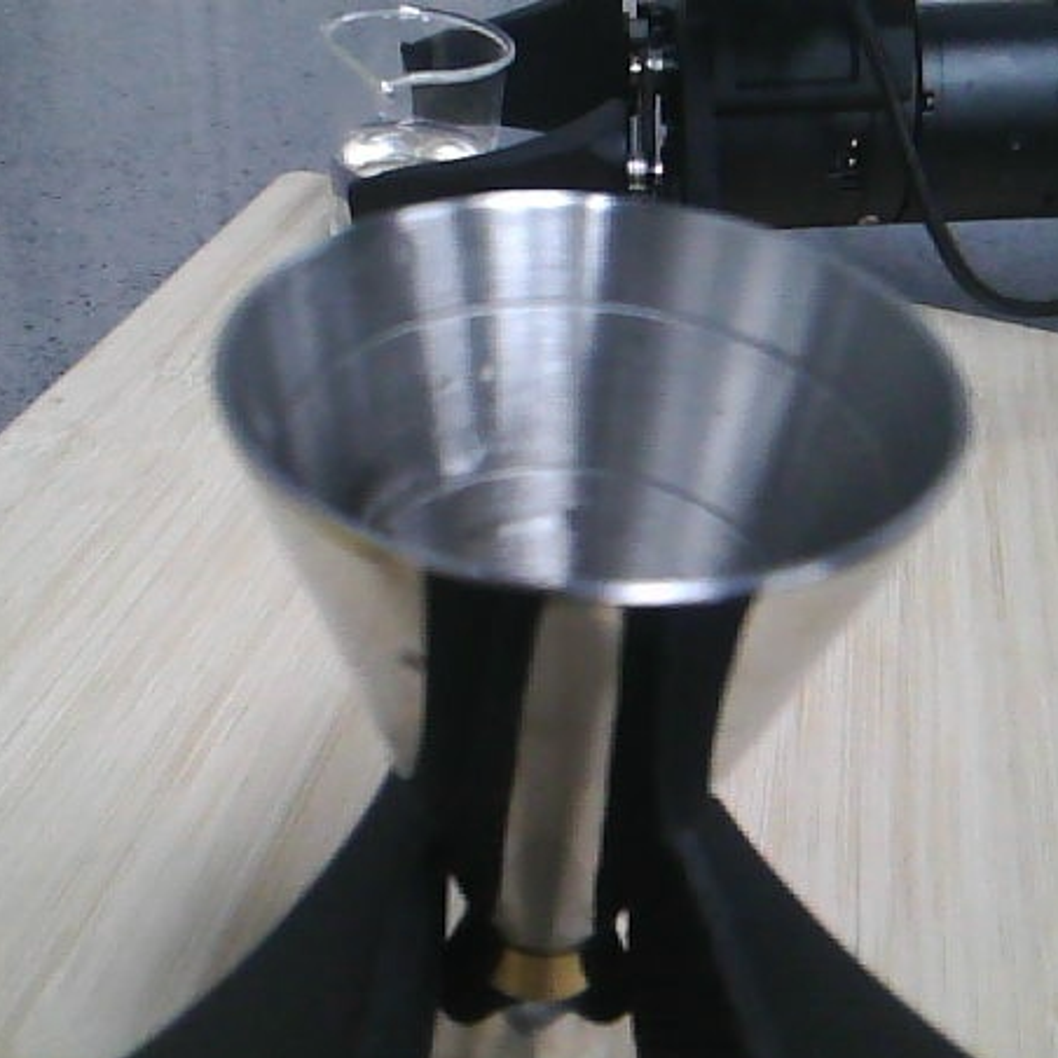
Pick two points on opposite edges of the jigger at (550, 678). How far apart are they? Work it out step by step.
Actual size: about 7.4 cm
Endpoints: (550, 193), (550, 1017)
Size in the image = 1017 - 193 = 824 px
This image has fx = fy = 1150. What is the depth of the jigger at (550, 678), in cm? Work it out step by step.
Depth = focal length * actual size / size in the image = 1150 * 7.4 / 824 = 10.3 cm
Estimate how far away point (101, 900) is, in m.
0.173
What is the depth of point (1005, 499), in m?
0.276
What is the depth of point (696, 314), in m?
0.091
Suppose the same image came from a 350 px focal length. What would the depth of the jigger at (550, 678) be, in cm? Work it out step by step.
Depth = focal length * actual size / size in the image = 350 * 7.4 / 824 = 3.1 cm
